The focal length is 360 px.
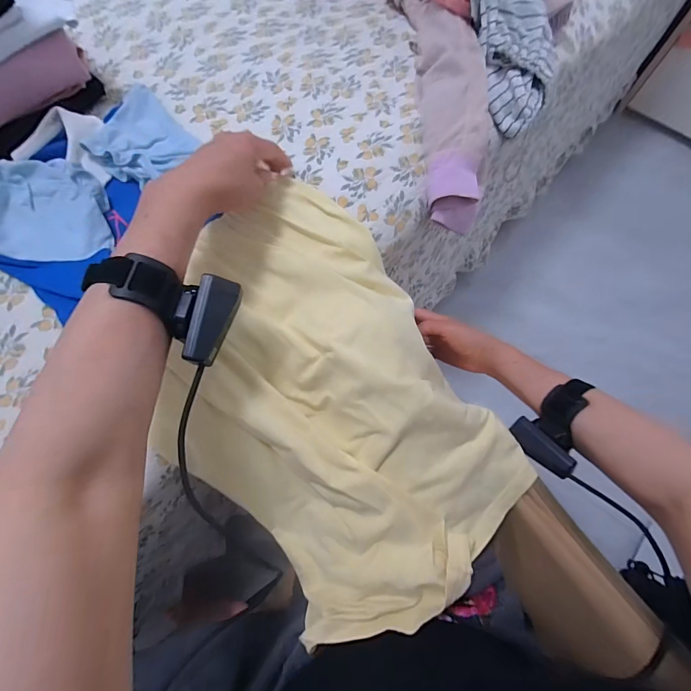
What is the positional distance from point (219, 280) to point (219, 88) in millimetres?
362

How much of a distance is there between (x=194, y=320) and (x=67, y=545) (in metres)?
0.152

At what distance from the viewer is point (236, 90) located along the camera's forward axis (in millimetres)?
477

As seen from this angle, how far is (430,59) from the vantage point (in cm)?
44.7

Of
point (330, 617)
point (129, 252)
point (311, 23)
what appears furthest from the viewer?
point (311, 23)

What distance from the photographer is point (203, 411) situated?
336 mm

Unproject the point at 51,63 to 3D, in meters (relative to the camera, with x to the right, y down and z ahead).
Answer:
(-0.343, -0.329, 0.415)

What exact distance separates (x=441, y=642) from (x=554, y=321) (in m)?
0.864

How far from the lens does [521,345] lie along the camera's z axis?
1.005m

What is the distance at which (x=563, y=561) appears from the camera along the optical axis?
34.8 cm

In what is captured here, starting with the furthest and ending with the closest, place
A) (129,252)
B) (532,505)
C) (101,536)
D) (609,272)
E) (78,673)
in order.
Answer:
1. (609,272)
2. (532,505)
3. (129,252)
4. (101,536)
5. (78,673)

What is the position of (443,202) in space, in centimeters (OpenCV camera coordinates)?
(11.5, -16.8, 42.0)

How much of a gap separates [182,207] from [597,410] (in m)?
0.421

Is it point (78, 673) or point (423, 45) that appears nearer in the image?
point (78, 673)

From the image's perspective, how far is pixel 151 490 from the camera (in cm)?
34.6

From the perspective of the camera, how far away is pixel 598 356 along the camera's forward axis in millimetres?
929

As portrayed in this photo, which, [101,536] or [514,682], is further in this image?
[514,682]

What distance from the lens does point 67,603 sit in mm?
158

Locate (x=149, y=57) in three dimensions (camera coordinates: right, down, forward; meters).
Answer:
(-0.274, -0.404, 0.499)

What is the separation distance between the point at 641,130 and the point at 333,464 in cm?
138.9

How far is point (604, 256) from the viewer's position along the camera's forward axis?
990mm

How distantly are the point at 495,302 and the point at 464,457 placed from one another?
76.7 centimetres

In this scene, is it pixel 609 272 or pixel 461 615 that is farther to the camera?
pixel 609 272
